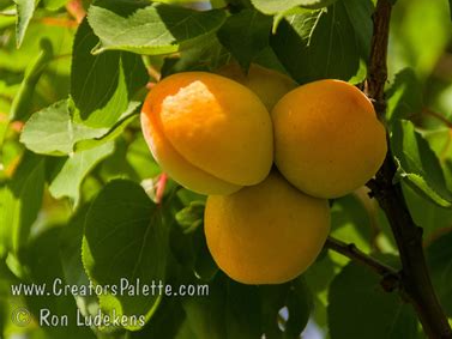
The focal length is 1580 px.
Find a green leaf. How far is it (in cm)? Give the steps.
Position in the image: (125, 247)
Edge pixels: (119, 180), (133, 330)
Size in the image = √((133 - 119)² + (330 - 180)²) = 151 px
Physical size ≈ 6.4 cm
Distance = focal length · physical size / size in the image = 1580 · 6.4 / 151 = 67.0 cm
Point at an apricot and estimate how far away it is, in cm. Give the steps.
Position in the image: (208, 132)
Edge pixels: (149, 94), (269, 171)
Size in the image = √((269 - 149)² + (171 - 94)²) = 143 px
Physical size ≈ 5.2 cm
Distance = focal length · physical size / size in the image = 1580 · 5.2 / 143 = 57.5 cm
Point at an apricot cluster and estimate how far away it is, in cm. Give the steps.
Position in the image: (243, 157)
Edge pixels: (150, 92), (339, 195)
Size in the image = √((339 - 150)² + (195 - 92)²) = 215 px
Physical size ≈ 8.0 cm
Distance = focal length · physical size / size in the image = 1580 · 8.0 / 215 = 58.8 cm
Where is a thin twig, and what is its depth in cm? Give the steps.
Position in the image: (366, 261)
Edge pixels: (327, 237), (398, 282)
Size in the image = √((398 - 327)² + (282 - 237)²) = 84 px
Physical size ≈ 3.6 cm
Distance = focal length · physical size / size in the image = 1580 · 3.6 / 84 = 67.7 cm
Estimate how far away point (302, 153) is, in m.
0.584
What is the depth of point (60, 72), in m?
0.749
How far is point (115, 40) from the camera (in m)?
0.578
